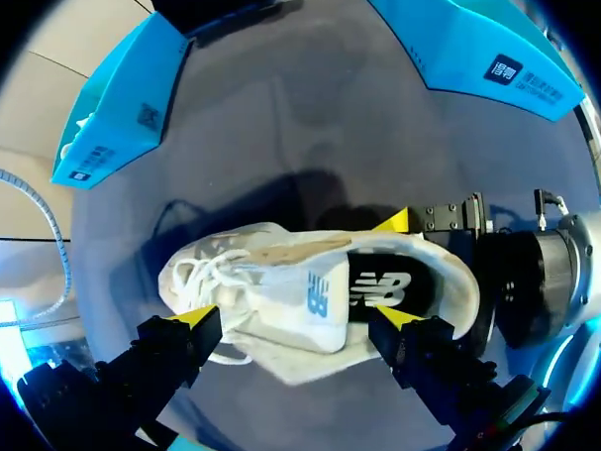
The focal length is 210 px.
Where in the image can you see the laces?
(205, 279)

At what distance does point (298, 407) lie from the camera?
0.662 feet

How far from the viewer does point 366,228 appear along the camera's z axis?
20.2 cm

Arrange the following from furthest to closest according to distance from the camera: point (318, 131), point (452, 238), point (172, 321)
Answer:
point (318, 131) > point (452, 238) > point (172, 321)

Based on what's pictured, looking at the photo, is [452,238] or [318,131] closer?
[452,238]

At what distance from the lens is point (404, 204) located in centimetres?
19.5

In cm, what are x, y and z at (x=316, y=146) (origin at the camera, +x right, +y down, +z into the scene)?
(1.8, -8.7, 21.8)

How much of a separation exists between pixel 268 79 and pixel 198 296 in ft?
0.908

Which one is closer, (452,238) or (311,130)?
(452,238)

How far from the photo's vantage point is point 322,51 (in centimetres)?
22.4

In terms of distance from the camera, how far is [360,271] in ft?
0.539

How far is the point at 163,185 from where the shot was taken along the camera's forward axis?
0.865 ft

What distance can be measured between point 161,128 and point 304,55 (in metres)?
0.258

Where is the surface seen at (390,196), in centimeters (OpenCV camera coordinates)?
(9.2, -2.9, 19.9)

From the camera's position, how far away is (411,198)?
7.62 inches

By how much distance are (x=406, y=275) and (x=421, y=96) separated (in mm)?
216

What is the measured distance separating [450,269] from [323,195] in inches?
5.59

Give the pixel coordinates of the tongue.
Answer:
[314, 295]

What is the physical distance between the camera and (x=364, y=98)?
0.209 metres
